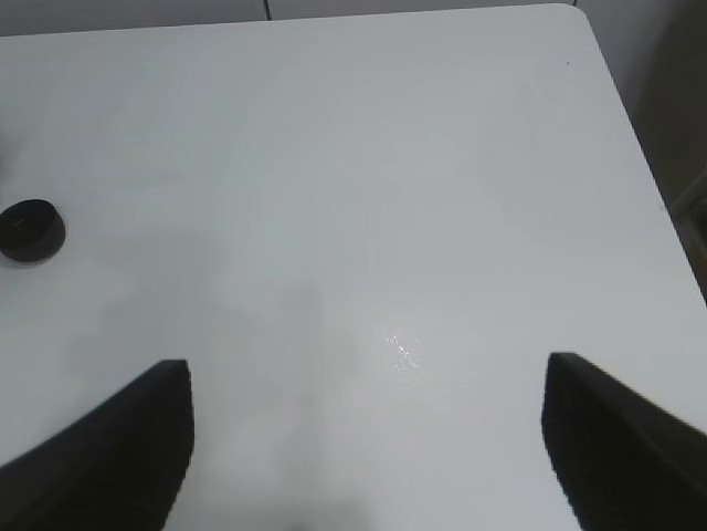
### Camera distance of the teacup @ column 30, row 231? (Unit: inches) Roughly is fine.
The depth of the teacup @ column 30, row 231 is 17 inches.

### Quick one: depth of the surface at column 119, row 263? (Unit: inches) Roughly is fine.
The estimated depth of the surface at column 119, row 263 from the camera is 17 inches.

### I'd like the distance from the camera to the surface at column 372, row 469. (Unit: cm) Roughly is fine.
From the viewpoint of this photo, the surface at column 372, row 469 is 34 centimetres away.

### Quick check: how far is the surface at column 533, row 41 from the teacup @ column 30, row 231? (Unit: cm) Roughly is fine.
As the crow flies, the surface at column 533, row 41 to the teacup @ column 30, row 231 is 50 centimetres.

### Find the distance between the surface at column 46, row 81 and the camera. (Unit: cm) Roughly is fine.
Relative to the camera, the surface at column 46, row 81 sits at a depth of 55 centimetres.

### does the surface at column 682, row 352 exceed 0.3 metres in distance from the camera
yes

